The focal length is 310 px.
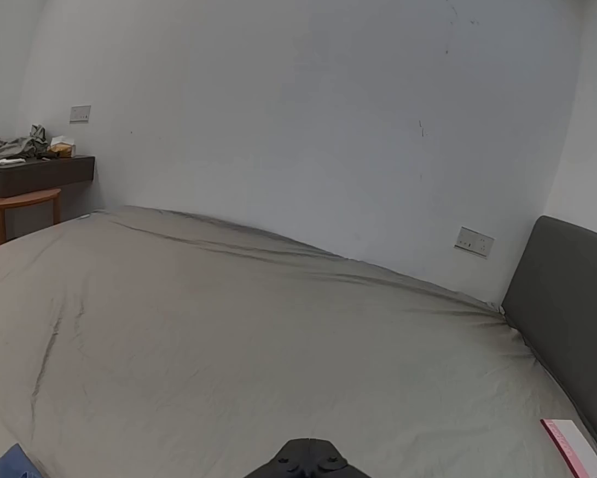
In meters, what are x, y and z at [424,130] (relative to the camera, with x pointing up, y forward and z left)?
(0.490, 1.233, -0.526)

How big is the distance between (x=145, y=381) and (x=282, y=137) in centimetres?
114.5

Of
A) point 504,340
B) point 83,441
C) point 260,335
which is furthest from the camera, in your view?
point 504,340

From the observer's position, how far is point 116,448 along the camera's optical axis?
0.310 m

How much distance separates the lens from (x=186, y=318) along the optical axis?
0.665m

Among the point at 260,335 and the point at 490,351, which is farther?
the point at 490,351

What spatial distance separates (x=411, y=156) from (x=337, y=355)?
0.960 meters

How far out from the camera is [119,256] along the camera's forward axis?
91.0 cm

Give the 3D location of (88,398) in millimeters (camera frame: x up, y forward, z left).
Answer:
(-231, 376, 342)

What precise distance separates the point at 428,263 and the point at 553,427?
0.915m

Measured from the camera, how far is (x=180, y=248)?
107.5cm

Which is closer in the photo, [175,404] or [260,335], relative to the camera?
[175,404]

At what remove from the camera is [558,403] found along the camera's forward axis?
1.966ft

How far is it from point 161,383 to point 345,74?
131.1 cm

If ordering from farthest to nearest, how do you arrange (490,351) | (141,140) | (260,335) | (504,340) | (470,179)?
(141,140), (470,179), (504,340), (490,351), (260,335)

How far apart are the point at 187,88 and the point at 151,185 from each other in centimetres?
51.6

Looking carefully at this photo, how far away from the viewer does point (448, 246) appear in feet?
4.295

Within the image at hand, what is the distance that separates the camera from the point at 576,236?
0.851 metres

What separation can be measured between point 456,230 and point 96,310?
54.06 inches

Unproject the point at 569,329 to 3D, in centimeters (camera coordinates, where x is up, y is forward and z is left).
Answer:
(-24.6, 74.5, -91.1)

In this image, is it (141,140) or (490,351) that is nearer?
(490,351)

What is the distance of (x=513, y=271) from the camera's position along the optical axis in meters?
1.263

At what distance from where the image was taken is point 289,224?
1425mm
